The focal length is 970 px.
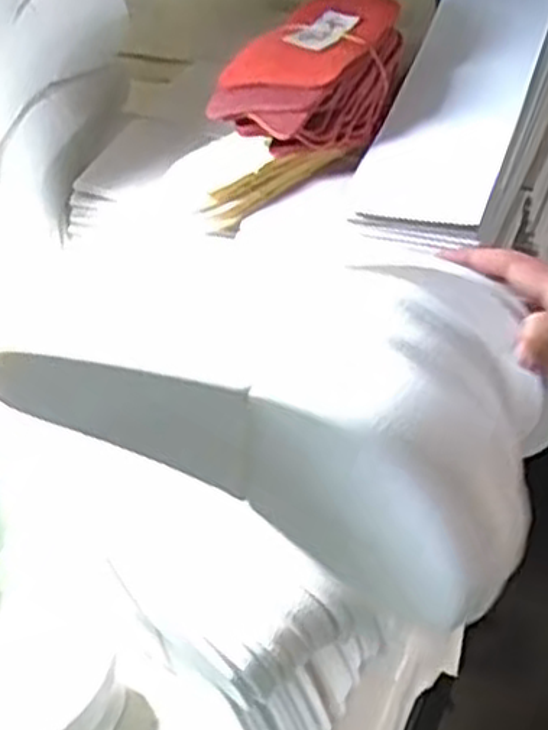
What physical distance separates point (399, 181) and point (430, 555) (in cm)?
38.0

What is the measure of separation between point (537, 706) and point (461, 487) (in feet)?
3.762

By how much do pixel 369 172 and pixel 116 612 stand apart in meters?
0.359

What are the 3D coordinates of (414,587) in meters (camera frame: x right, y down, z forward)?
(0.061, 0.097, 0.417)

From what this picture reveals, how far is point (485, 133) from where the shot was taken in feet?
2.361

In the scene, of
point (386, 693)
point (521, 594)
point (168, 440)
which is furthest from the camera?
point (521, 594)

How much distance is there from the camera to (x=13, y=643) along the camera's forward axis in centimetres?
66.9

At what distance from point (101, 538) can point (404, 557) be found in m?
0.331

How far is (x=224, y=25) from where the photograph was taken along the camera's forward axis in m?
0.990

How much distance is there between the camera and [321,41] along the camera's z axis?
71.8 centimetres

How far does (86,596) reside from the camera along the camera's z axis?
671mm

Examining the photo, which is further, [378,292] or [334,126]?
[334,126]

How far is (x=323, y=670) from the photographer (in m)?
0.574

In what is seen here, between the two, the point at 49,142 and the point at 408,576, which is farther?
the point at 49,142

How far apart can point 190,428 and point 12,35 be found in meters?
0.419

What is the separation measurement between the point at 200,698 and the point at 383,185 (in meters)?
0.392

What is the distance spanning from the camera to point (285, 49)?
704 mm

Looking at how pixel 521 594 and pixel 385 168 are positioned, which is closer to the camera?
pixel 385 168

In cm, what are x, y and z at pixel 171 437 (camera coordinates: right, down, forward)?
(-4.8, 3.4, 44.8)

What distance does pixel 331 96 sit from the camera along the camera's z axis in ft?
2.182

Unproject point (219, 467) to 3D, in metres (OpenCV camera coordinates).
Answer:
(-0.026, 0.048, 0.448)

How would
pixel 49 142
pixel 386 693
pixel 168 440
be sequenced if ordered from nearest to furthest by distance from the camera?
pixel 168 440, pixel 386 693, pixel 49 142

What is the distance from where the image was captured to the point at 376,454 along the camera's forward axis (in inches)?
15.48
